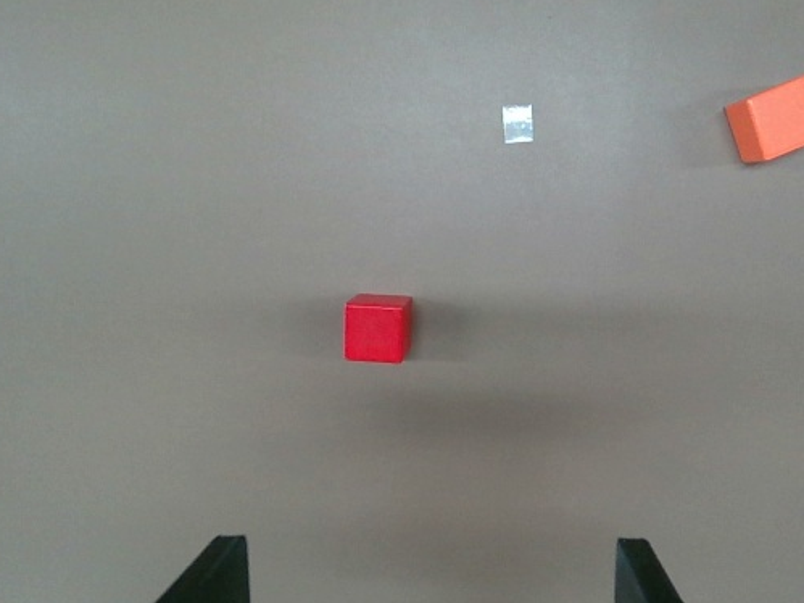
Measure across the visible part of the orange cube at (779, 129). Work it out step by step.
Actual span: about 5.1 cm
Endpoints: (765, 91), (789, 154)
Span in the image = sqrt((789 - 765)^2 + (154 - 91)^2) = 67 px
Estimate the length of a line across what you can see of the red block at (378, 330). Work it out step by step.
Actual span: about 5.7 cm
Endpoints: (378, 295), (378, 363)
Span in the image = 363 - 295 = 68 px
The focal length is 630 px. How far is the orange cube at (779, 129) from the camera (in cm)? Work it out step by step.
Distance = focal length * actual span / span in the image = 630 * 5.1 / 67 = 48.0 cm
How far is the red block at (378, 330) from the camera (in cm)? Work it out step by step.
Distance = focal length * actual span / span in the image = 630 * 5.7 / 68 = 52.8 cm
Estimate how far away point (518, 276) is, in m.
0.549
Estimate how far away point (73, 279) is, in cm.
56.8
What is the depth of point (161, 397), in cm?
58.7
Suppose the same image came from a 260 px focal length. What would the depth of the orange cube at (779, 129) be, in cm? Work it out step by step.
Distance = focal length * actual span / span in the image = 260 * 5.1 / 67 = 19.8 cm
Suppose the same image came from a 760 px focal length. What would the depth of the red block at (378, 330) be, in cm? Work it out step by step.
Distance = focal length * actual span / span in the image = 760 * 5.7 / 68 = 63.7 cm
